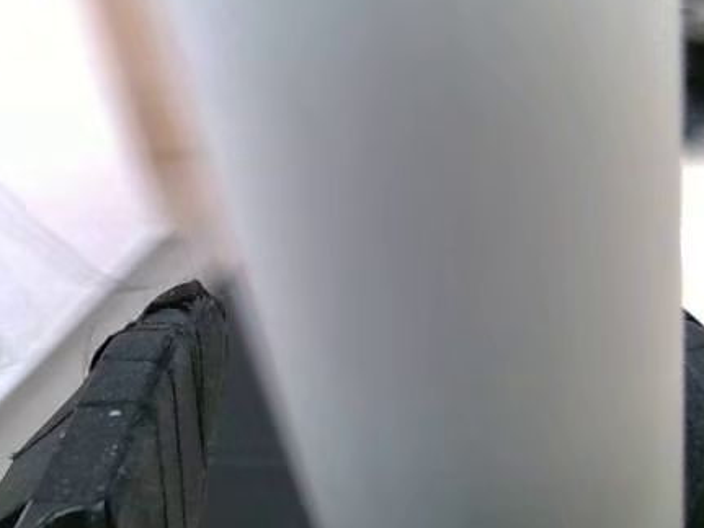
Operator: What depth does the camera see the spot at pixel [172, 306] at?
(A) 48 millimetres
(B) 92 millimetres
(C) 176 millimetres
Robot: (B)
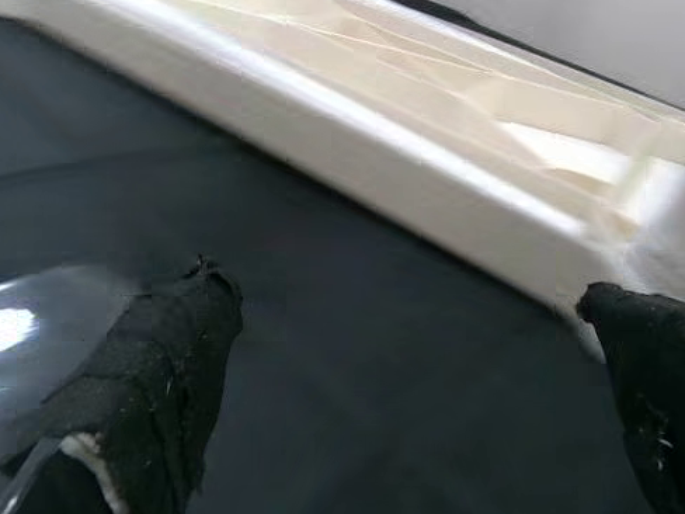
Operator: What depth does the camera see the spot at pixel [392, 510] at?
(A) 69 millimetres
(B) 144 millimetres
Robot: (B)
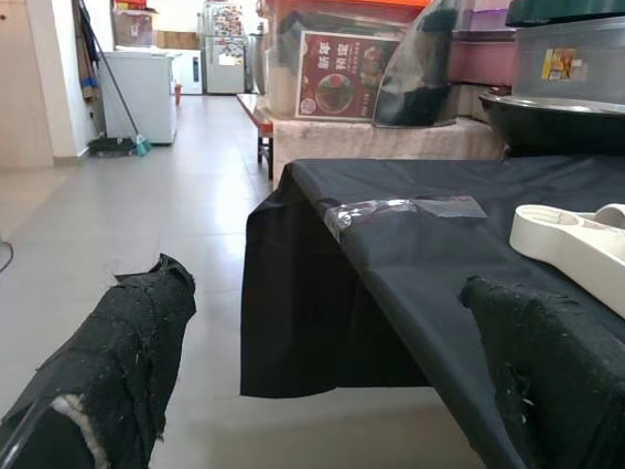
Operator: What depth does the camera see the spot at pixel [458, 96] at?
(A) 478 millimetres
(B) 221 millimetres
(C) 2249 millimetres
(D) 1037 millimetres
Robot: (D)
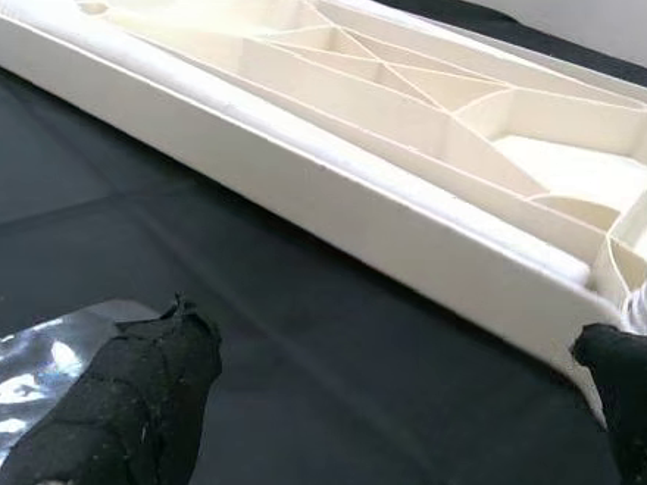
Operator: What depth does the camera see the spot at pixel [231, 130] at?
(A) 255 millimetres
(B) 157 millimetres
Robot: (A)
